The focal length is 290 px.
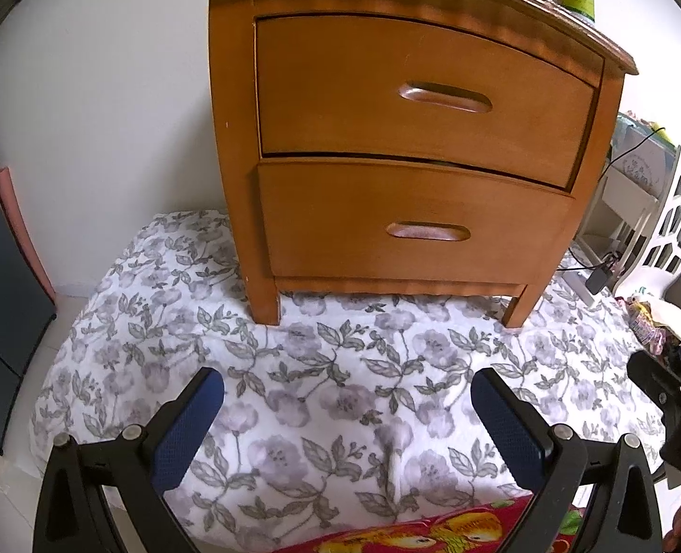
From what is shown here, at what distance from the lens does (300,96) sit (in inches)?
8.48

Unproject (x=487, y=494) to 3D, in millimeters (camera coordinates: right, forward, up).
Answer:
(172, 234, -255)

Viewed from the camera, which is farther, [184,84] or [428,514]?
[184,84]

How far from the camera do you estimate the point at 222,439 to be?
0.294 metres

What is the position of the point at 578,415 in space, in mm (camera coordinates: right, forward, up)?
(350, 280, -202)

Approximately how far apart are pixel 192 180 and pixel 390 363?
724 mm

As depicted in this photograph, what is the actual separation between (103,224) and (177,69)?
67.4 cm

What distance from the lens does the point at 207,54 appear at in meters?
0.477

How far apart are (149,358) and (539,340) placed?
0.616m

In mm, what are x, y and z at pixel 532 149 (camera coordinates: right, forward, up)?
(197, 230, 133)

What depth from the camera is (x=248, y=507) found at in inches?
9.31

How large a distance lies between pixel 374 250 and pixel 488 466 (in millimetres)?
299

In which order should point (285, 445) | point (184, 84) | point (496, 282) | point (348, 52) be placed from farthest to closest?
point (184, 84)
point (496, 282)
point (285, 445)
point (348, 52)

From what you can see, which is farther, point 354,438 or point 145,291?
point 145,291

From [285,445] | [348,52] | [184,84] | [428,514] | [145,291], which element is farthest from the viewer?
[184,84]

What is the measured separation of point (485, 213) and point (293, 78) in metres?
0.233

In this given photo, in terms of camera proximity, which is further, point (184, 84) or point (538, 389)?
point (184, 84)

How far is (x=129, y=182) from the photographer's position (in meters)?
0.710

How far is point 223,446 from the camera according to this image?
287mm

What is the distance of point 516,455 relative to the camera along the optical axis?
0.066 metres

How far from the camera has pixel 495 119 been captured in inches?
8.52

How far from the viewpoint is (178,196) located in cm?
71.6

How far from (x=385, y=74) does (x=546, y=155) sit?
0.613 feet
